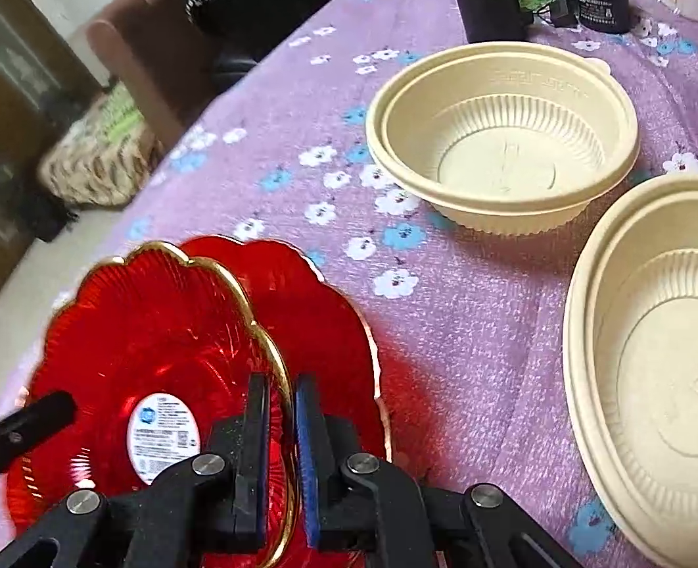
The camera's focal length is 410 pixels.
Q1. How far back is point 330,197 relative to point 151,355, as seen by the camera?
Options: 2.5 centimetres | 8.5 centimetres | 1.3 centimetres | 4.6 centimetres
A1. 8.5 centimetres

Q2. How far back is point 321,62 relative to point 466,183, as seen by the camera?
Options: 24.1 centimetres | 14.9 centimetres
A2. 14.9 centimetres

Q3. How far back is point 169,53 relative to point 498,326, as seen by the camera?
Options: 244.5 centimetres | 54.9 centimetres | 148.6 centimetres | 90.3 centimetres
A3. 90.3 centimetres

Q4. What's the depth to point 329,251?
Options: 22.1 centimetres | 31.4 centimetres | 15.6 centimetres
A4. 22.1 centimetres

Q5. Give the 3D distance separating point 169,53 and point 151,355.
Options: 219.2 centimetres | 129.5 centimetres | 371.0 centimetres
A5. 129.5 centimetres

